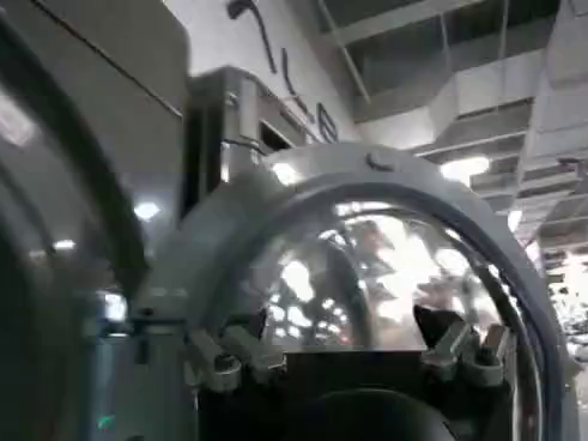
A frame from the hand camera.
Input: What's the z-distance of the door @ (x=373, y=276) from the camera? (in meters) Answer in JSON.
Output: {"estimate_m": 0.44}
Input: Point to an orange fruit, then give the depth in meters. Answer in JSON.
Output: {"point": null, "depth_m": null}
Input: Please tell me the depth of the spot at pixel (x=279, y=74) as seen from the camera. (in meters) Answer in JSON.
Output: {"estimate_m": 3.08}
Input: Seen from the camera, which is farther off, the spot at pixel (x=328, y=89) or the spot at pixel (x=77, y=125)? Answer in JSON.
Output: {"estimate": "spot at pixel (x=328, y=89)"}
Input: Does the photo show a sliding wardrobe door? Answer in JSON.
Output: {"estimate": false}
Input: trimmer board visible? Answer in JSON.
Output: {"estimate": false}
